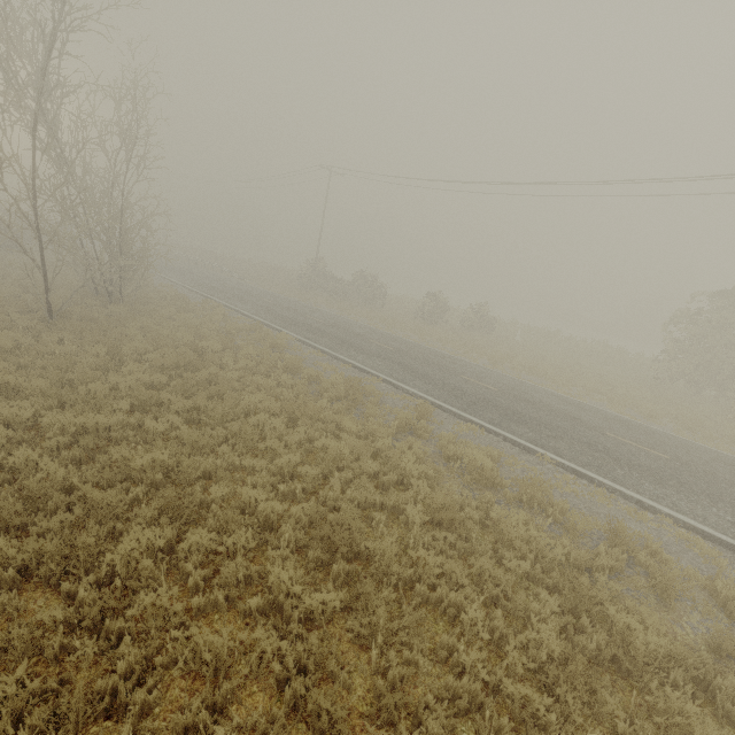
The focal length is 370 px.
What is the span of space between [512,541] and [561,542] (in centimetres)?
110

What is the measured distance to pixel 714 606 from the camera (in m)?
6.25

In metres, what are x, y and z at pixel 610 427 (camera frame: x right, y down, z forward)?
(8.76, 2.17, 13.25)

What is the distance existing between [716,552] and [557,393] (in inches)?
389

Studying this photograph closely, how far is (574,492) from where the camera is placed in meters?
8.98

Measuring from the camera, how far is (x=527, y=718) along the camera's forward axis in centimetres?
404

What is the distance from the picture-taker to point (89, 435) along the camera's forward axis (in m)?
7.23

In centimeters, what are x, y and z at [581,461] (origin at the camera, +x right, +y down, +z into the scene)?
(605, 264, 1038)

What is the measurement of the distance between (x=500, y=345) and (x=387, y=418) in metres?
17.2

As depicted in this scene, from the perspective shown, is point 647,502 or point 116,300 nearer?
point 647,502

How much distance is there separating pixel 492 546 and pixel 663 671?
2.63m

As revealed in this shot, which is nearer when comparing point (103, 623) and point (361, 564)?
point (103, 623)

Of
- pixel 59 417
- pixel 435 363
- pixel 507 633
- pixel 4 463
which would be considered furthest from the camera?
pixel 435 363

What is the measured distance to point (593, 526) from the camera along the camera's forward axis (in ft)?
25.7

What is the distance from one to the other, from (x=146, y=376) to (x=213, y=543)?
20.8ft

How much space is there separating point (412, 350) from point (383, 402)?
7555 mm

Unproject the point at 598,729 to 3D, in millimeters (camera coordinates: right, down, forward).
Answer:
(2558, 4005, 4062)

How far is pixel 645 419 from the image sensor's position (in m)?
15.9

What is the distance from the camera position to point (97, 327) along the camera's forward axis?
13.8 metres

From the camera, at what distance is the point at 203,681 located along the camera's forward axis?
4.11 meters

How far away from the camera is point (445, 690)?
167 inches

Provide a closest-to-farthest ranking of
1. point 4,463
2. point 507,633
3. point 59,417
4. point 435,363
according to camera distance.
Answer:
point 507,633 < point 4,463 < point 59,417 < point 435,363
